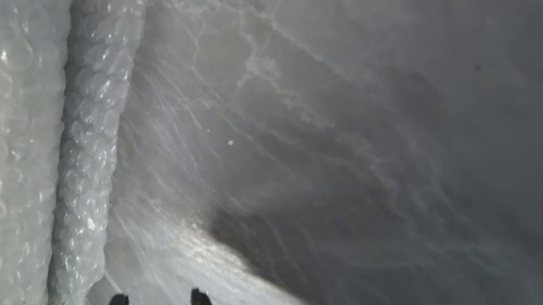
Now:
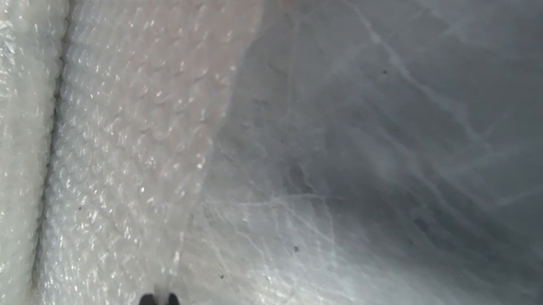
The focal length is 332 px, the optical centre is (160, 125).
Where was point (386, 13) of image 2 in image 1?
out of view
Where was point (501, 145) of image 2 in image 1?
out of view
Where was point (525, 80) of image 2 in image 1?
out of view
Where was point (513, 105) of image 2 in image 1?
out of view
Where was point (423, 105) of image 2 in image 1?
out of view
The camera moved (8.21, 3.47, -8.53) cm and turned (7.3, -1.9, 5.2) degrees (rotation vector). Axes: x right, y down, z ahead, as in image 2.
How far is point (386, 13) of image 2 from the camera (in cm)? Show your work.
Same point in image 1: out of view, so can't triangulate
Depth: about 10.5 cm
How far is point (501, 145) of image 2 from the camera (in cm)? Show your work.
Same point in image 1: out of view, so can't triangulate
Depth: about 9.3 cm
